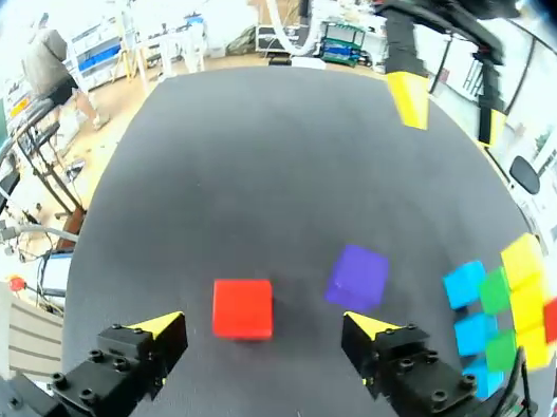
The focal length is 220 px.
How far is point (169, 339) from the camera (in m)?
0.082
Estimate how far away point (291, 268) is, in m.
0.154
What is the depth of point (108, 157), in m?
1.347
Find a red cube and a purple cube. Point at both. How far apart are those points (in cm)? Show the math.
Red cube: pixel (242, 302), depth ≈ 11.2 cm
Purple cube: pixel (360, 271), depth ≈ 12.2 cm
Offset in the image plane ≈ 6.8 cm
Depth offset = 12.2 - 11.2 = 1.0 cm
Total distance = √(offset in the image plane² + depth offset²) = √(6.8² + 1.0²) = 6.9 cm
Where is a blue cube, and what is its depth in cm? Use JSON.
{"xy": [461, 282], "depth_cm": 13.0}
